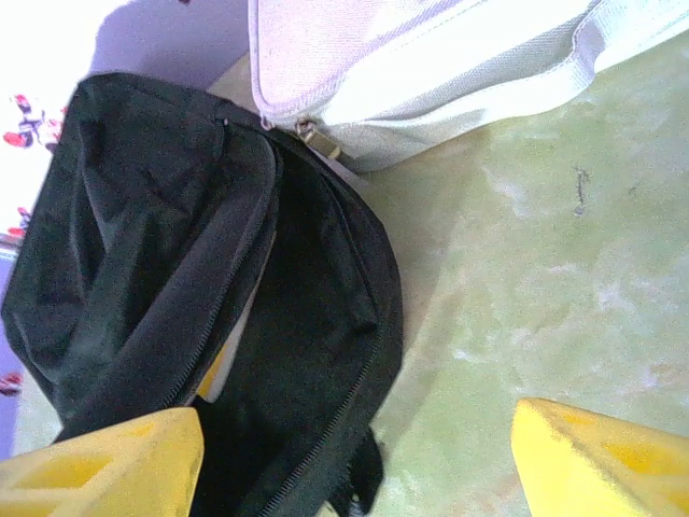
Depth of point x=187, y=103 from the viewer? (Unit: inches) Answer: 13.0 inches
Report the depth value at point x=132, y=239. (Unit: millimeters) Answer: 309 millimeters
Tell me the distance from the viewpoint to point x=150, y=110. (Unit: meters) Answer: 0.355 meters
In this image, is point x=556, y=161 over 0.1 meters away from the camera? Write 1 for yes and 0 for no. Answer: 1
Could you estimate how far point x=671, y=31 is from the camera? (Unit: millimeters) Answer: 205 millimeters
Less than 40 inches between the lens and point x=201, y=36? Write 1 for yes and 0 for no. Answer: 1
